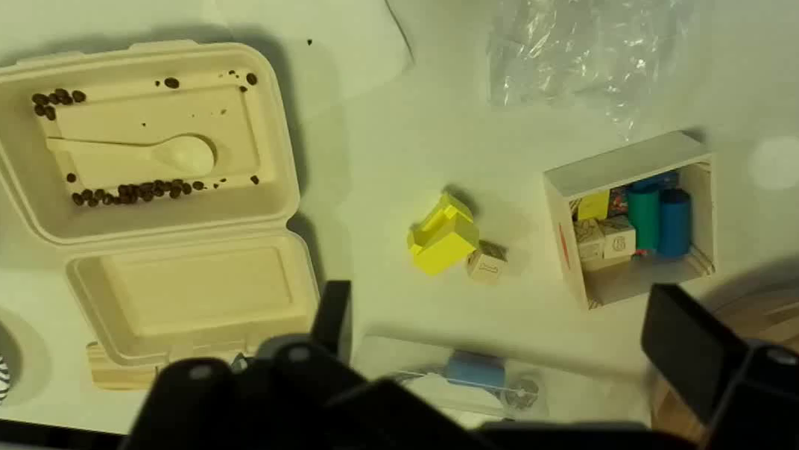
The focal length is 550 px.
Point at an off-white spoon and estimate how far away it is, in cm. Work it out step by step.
Position in the image: (112, 163)
Edge pixels: (72, 162), (214, 160)
Size in pixels = sqrt((214 - 72)^2 + (162 - 160)^2) = 142 px
True size: about 13.4 cm
Depth = focal length * true size / size in pixels = 550 * 13.4 / 142 = 51.9 cm
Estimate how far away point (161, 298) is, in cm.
57.9
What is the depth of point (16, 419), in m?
0.64
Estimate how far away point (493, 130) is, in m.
0.51
